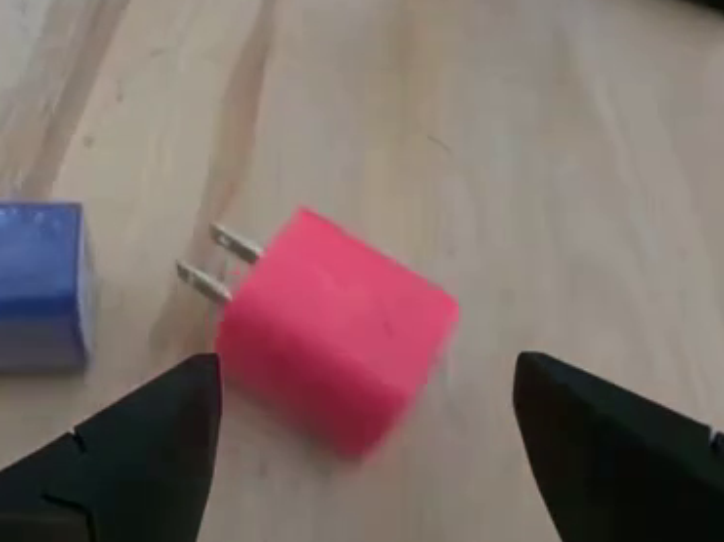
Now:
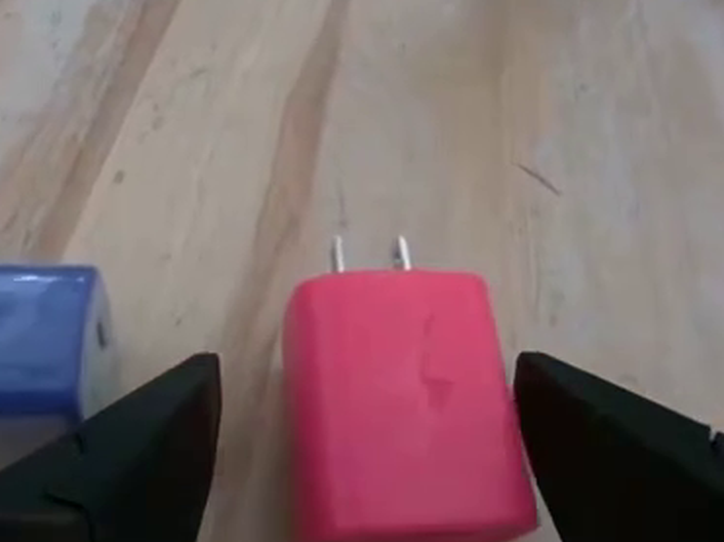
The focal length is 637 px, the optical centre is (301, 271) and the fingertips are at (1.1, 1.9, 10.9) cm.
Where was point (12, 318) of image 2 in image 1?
[21, 243]
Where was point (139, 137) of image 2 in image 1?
[104, 108]
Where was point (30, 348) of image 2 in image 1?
[38, 265]
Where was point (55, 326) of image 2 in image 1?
[56, 248]
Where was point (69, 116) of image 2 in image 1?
[41, 90]
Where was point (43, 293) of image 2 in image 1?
[44, 224]
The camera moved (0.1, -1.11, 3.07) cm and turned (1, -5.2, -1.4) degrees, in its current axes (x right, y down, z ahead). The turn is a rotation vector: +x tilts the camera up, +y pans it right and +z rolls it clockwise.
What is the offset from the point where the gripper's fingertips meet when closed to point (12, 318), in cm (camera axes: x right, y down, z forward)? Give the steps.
Same point in image 1: (21, 243)
Lens distortion: small
Corrected for the turn = (21, 243) rotated by (-1, 5.2, 1.4) degrees = (88, 249)
Disparity in x = 88 - 12 = 76 px
Pixels from centre = 88 - 301 = -213 px
Depth = (focal length × move right - pixels from centre × move ahead) / disparity = (637 × 0.1 - (-213) × 3.07) / 76 = (63.7 - (-653.91)) / 76 = 717.61 / 76 = 9.4 cm
Right of the camera = (x - centre x) × depth / focal length = (12 - 301) × 9.4 / 637 = -4.3 cm
Down from the camera = (y - centre y) × depth / focal length = (318 - 271) × 9.4 / 637 = 0.7 cm
From the fingertips = (right, down, depth) - fingertips = (-4.3, 0.7, 9.4) - (1.1, 1.9, 10.9) = (-5.4, -1.2, -1.5) cm
Between the fingers? no
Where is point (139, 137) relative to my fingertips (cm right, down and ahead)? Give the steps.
Same point in image 1: (104, 108)
Lens distortion: small
Corrected for the turn = (104, 108) rotated by (-1, 5.2, 1.4) degrees = (170, 119)
Disparity in x = 170 - 139 = 31 px
Pixels from centre = 170 - 301 = -131 px
Depth = (focal length × move right - pixels from centre × move ahead) / disparity = (637 × 0.1 - (-131) × 3.07) / 31 = (63.7 - (-402.17)) / 31 = 465.87 / 31 = 15.0 cm
Right of the camera = (x - centre x) × depth / focal length = (139 - 301) × 15.0 / 637 = -3.8 cm
Down from the camera = (y - centre y) × depth / focal length = (137 - 271) × 15.0 / 637 = -3.2 cm
From the fingertips = (right, down, depth) - fingertips = (-3.8, -3.2, 15.0) - (1.1, 1.9, 10.9) = (-4.9, -5.1, 4.1) cm
Between the fingers? no
